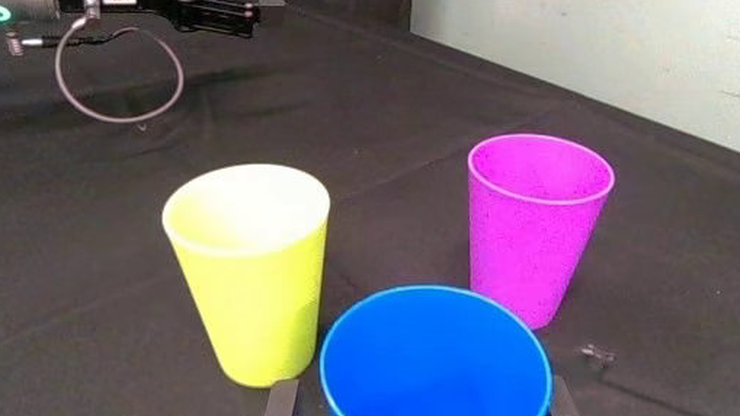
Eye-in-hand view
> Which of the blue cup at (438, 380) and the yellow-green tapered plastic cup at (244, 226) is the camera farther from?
yellow-green tapered plastic cup
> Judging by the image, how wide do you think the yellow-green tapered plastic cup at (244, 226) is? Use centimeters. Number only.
5.4
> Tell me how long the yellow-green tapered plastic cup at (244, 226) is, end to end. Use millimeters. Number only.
93
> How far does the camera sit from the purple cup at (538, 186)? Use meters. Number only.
0.294
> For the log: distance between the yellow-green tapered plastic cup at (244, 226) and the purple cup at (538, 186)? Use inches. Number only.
5.8
